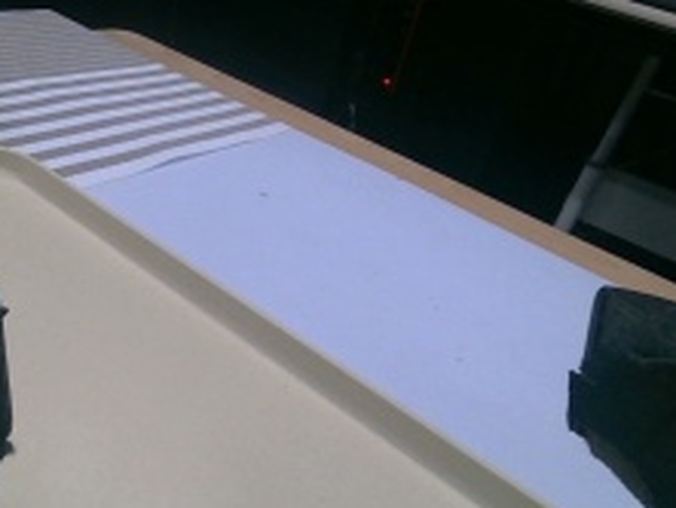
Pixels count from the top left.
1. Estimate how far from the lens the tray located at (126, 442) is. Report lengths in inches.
8.3 in
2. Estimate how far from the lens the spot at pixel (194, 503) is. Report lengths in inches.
7.9 in
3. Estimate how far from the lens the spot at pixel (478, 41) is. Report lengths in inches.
70.3 in
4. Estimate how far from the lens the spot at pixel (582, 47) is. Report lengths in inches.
65.0 in
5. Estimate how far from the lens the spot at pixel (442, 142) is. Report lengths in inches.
75.1 in
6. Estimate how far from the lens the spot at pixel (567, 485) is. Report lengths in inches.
10.4 in
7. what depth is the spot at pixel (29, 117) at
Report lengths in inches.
16.0 in
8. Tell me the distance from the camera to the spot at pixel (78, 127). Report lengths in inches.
16.3 in
